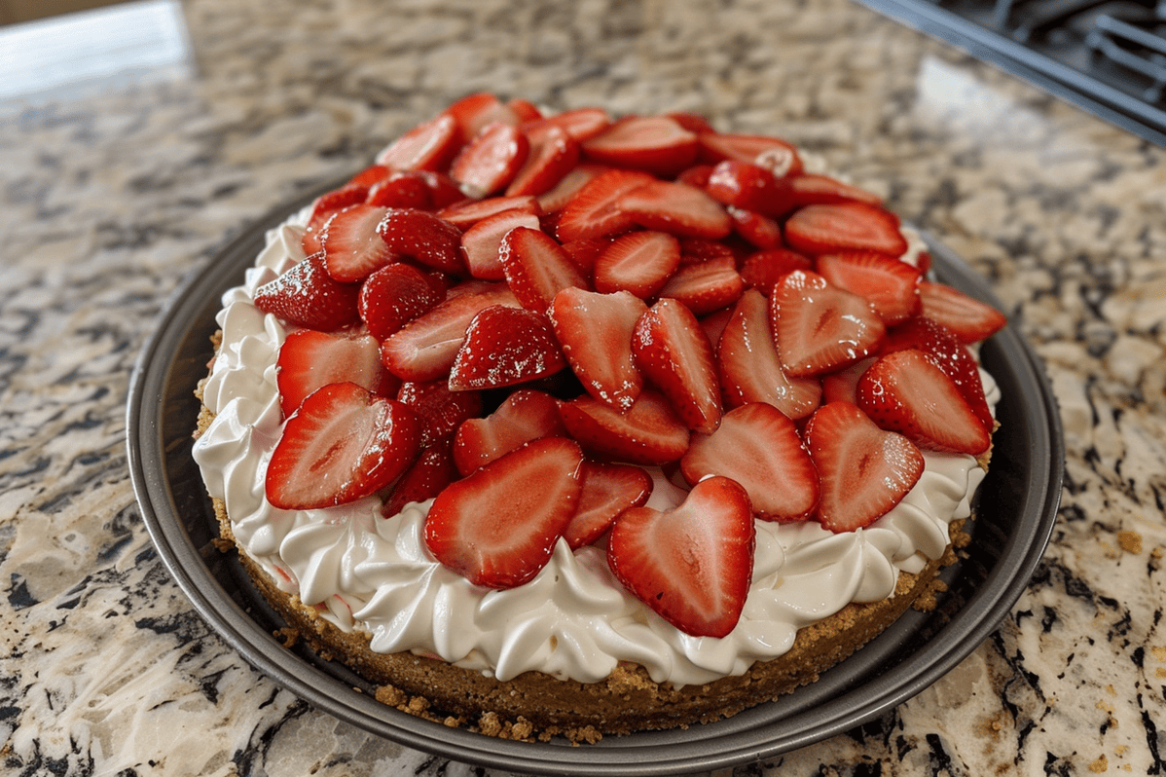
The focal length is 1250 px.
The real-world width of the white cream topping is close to 18.7 cm.
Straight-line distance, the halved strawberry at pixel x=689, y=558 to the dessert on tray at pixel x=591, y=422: 4.8 cm.
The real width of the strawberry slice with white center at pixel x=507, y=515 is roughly 3.1 cm.
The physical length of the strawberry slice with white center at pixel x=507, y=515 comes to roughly 4.7 cm.
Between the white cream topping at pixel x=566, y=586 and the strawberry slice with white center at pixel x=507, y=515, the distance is 2.5 cm.
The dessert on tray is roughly 22.9 cm across.
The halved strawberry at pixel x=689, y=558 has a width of 3.9 cm.
